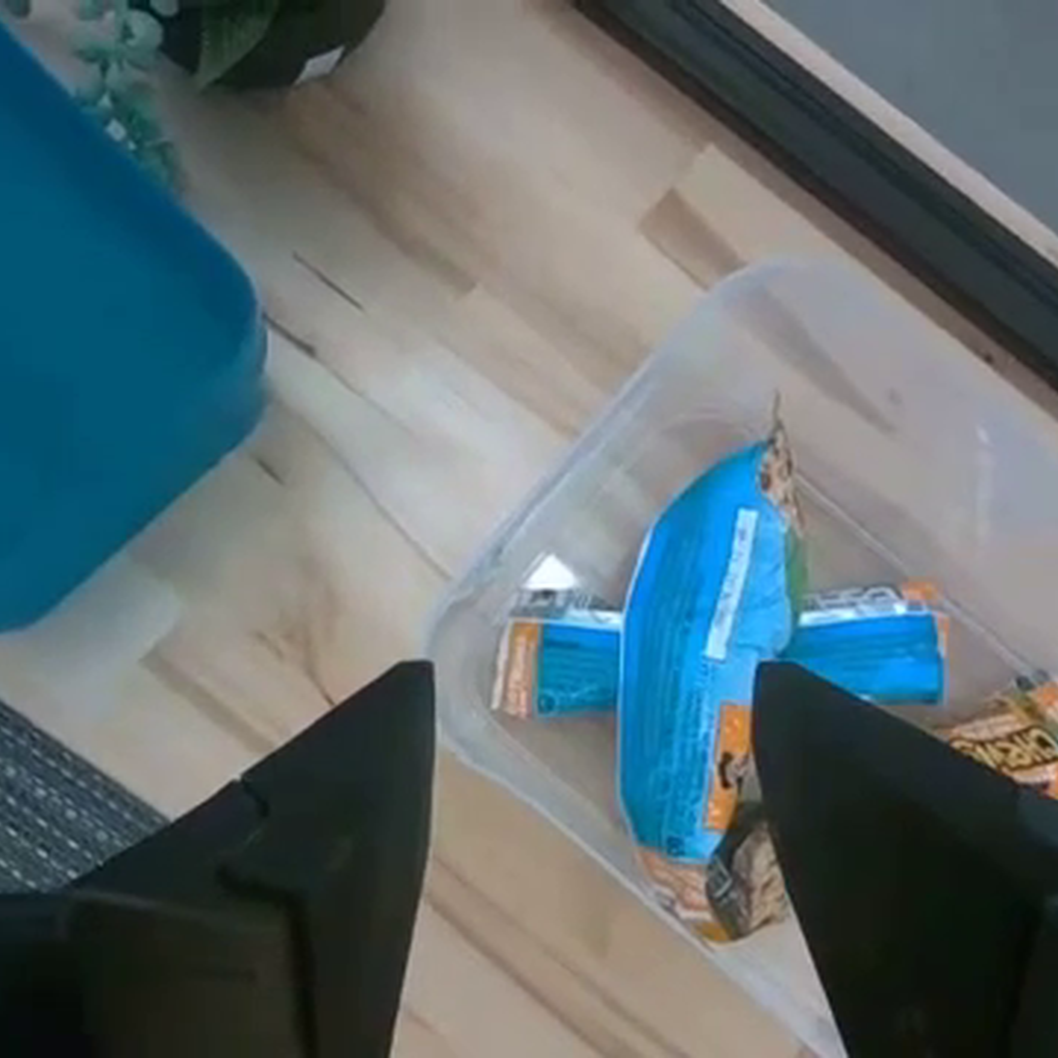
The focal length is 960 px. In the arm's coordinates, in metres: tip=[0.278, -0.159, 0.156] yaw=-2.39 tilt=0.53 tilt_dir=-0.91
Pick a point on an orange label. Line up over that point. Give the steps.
Orange label: at (721, 783)
Going straight down, the gripper lands at: (513, 694)
Error right in the picture ≈ 0.047 m
Error up in the picture ≈ -0.021 m
Picture right, in the arm's axes = (cos(yaw), sin(yaw)) = (cos(-2.39), sin(-2.39)) = (-0.731, -0.683)
Picture up, in the arm's axes = (-sin(yaw), cos(yaw)) = (0.683, -0.731)
Move = error right · picture right + error up · picture up = 0.047 · (-0.731, -0.683) + (-0.021) · (0.683, -0.731) = (-0.049, -0.017) m
Target = tip + move = (0.278, -0.159) + (-0.049, -0.017) = (0.229, -0.176) m
Distance to move = √((-0.049)² + (-0.017)²) = 0.052 m
Lined up before moving (within 0.02 m)? 0.052 ≥ 0.02, so no
